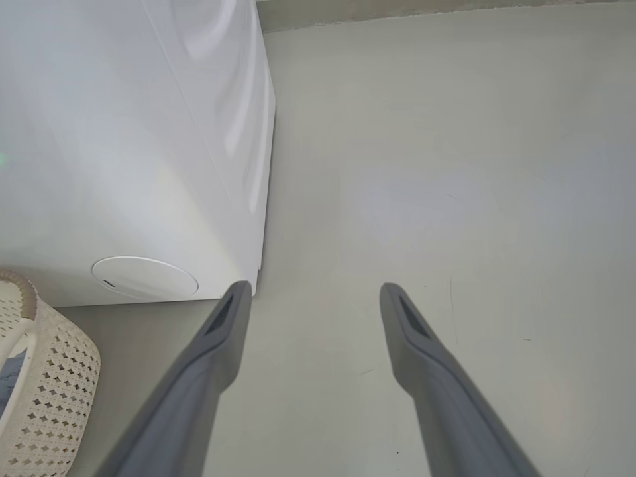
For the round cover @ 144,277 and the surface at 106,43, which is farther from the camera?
the round cover @ 144,277
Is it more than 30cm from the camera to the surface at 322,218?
yep
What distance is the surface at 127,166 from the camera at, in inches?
8.2in
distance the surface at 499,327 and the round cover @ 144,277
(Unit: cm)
39.3cm
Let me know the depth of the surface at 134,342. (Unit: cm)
39.8cm
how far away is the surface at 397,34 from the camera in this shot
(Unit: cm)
72.2cm
